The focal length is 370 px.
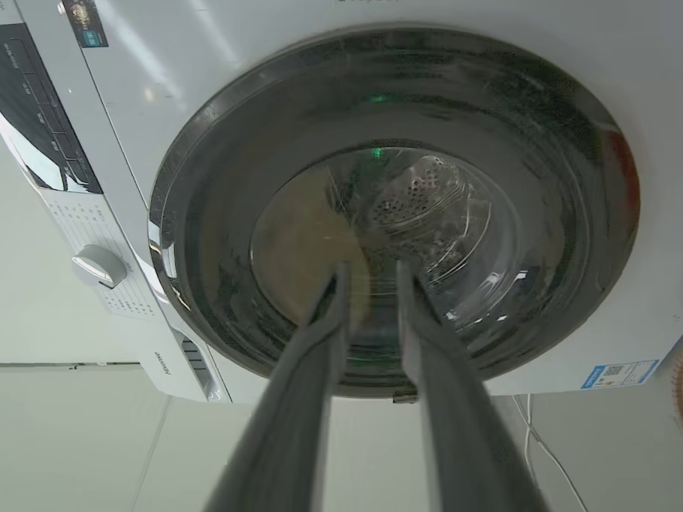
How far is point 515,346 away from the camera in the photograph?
0.47 m

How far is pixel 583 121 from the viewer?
0.29 metres

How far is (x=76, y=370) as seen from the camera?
1.43 m

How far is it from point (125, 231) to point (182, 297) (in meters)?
0.11

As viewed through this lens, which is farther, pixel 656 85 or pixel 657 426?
pixel 657 426

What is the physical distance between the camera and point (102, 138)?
0.37m

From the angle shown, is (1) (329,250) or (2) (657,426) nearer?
(1) (329,250)

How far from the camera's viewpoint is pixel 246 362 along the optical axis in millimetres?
495

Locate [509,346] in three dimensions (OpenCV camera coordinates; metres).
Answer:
(0.222, 0.119, 0.477)

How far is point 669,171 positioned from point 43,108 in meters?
0.63

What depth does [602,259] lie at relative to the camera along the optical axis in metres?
0.38

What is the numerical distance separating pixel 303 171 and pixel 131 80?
0.17m

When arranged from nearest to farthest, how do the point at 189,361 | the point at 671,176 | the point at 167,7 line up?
1. the point at 167,7
2. the point at 671,176
3. the point at 189,361

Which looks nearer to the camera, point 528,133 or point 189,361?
point 528,133

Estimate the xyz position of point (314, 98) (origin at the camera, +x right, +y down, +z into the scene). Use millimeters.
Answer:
(-21, -122, 286)

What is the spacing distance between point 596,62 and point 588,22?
35 mm

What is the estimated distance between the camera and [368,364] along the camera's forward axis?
20.63 inches

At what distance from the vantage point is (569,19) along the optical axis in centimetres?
27.5

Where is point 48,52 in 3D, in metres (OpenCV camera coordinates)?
(-0.255, -0.178, 0.327)

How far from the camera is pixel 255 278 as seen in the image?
16.88 inches

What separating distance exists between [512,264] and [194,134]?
13.77 inches

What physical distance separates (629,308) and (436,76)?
0.44 meters

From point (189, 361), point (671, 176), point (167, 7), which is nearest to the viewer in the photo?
point (167, 7)
